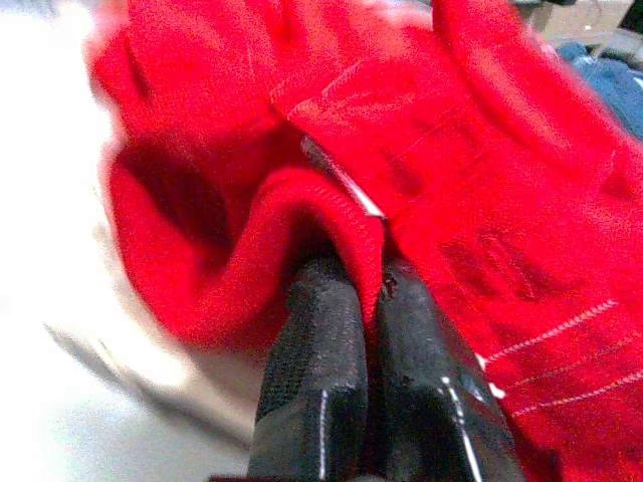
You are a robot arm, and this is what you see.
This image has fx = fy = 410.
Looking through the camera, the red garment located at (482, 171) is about 9.1 cm away.
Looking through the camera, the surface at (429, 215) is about 9.1 cm away.
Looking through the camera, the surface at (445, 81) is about 9.5 cm away.
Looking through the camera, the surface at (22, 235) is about 19.1 cm away.
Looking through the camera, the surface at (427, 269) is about 8.9 cm away.
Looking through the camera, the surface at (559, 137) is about 9.5 cm away.
